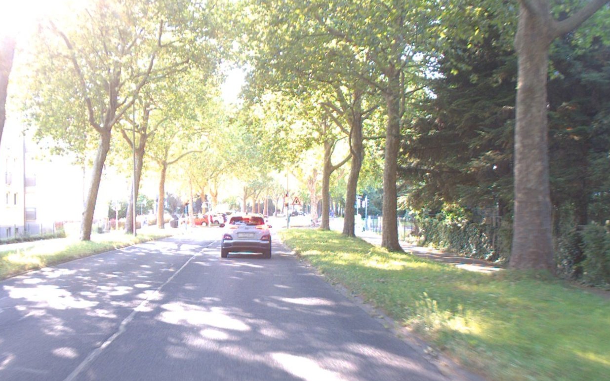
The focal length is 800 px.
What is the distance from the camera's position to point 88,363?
7.91 m

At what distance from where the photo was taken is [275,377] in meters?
7.46

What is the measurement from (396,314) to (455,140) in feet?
65.8

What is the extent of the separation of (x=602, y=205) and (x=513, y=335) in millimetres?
19349

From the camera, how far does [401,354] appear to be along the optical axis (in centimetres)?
876

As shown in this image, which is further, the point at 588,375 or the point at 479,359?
the point at 479,359

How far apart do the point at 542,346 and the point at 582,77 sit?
58.4 feet

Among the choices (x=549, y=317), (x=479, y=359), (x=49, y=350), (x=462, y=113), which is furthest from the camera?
(x=462, y=113)

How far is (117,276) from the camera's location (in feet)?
60.9

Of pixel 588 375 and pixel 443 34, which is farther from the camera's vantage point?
pixel 443 34

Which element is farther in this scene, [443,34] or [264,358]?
[443,34]

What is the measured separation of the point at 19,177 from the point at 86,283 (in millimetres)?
51796

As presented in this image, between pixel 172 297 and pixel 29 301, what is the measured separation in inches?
97.1

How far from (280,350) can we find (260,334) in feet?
4.11

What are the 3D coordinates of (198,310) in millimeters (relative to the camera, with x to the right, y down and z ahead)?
(-1646, 1776, 12225)

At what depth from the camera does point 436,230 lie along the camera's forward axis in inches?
1832

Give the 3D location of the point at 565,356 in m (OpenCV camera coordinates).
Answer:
(2.45, 1.49, 7.66)

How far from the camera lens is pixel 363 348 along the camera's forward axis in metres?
9.23

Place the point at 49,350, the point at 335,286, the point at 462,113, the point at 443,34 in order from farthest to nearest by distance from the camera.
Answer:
1. the point at 462,113
2. the point at 443,34
3. the point at 335,286
4. the point at 49,350

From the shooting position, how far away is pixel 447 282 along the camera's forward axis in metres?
15.5

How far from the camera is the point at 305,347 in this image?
9112 mm

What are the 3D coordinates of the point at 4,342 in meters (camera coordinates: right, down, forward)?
(-3.52, 1.70, 9.09)

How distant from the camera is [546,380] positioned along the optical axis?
22.5 feet
